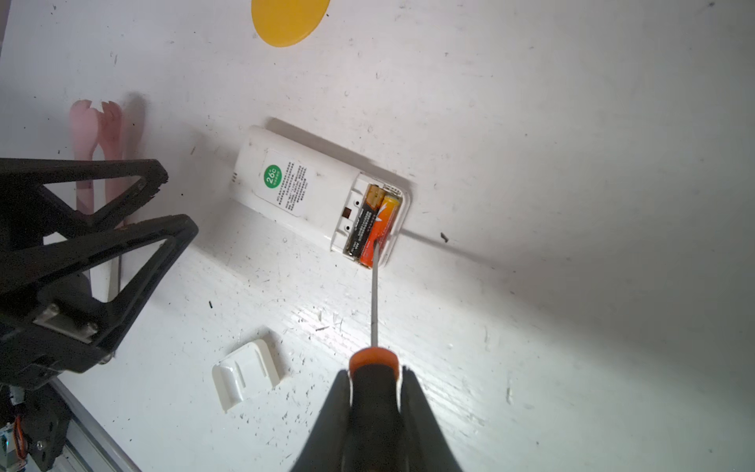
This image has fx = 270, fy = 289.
Which side of the photo is the cover at (245, 374) on, right or left?
left

If the robot grabbed at the view's centre and missed the cover at (245, 374), on which side of the cover at (245, 374) did that attempt land, left or right?
right

